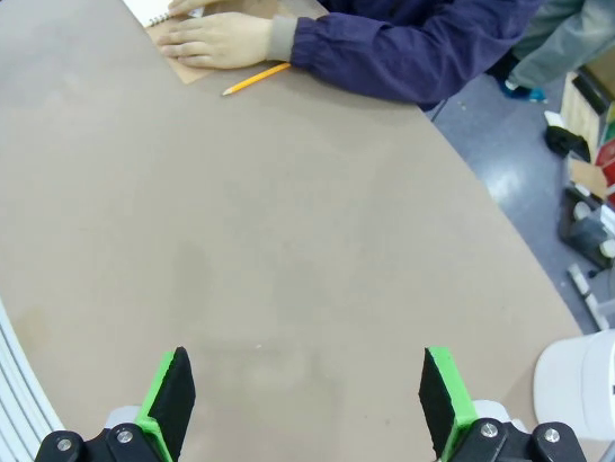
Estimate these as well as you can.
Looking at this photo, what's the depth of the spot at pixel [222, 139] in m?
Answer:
0.481 metres.
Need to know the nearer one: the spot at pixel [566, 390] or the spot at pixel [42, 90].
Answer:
The spot at pixel [566, 390].
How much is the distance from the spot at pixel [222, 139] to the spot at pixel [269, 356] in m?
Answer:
0.260 metres.
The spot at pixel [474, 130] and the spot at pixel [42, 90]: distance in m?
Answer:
1.703 metres.
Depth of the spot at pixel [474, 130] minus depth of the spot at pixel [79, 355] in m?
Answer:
1.345 metres.
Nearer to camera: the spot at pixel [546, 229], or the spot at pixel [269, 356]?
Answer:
The spot at pixel [269, 356].
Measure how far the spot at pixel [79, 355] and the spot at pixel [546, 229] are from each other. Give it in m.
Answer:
1.817 metres.
